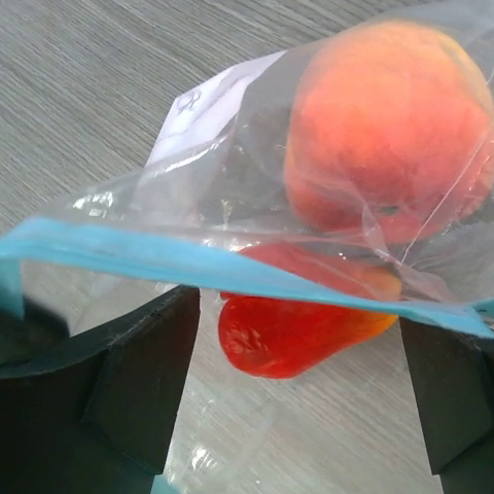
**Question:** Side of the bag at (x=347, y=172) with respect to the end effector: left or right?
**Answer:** right

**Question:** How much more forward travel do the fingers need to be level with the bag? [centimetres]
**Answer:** 4.6 cm

